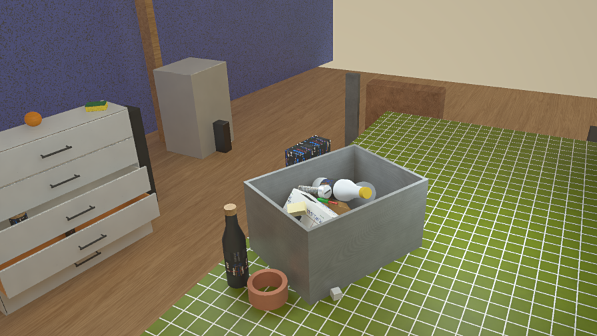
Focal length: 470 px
Find the depth of the cube located at (336, 293).
A) 1.17 metres B) 2.53 metres
A
Tell me how far into the scene the bottle located at (343, 189) sits, measured from the camera.
A) 0.85 metres B) 0.56 metres C) 1.28 metres D) 1.95 metres
C
The block located at (297, 209) is less than 0.89 metres from camera, true?
A) Yes B) No
B
Given the spot at (371, 165) and the spot at (242, 286), return the one closer to the camera.
A) the spot at (242, 286) B) the spot at (371, 165)
A
what depth is the spot at (288, 310) at
A) 2.14 metres B) 1.16 metres C) 3.96 metres
B
Can you tell how far the spot at (257, 259) is from the camera?
A) 0.62 metres B) 0.91 metres C) 1.34 metres D) 1.97 metres
C
